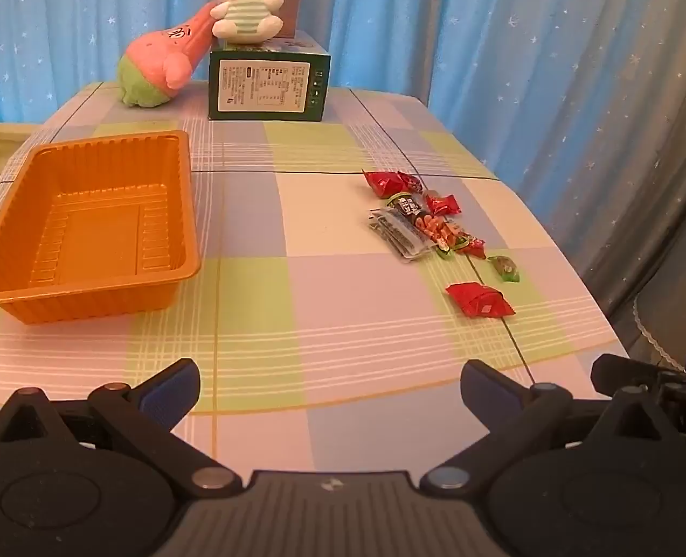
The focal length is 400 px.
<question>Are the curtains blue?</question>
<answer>Yes, the curtains are blue.</answer>
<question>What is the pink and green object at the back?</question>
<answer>A soft plush toy</answer>
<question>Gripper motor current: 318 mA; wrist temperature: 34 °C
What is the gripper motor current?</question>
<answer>318 mA</answer>
<question>The orange tray at x=83, y=226: less than 90 cm from camera? (Y/N)</question>
<answer>Y.</answer>
<question>What distance is there between the box at x=267, y=89 and the orange tray at x=83, y=226? Give it in cm. Number only.</question>
<answer>38.7</answer>
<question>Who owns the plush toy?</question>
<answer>Can't tell from the photo</answer>
<question>Quick one: how much further out is the spot at pixel x=547, y=195 than the spot at pixel x=297, y=296? Give it in cm. Number only.</question>
<answer>77.3</answer>
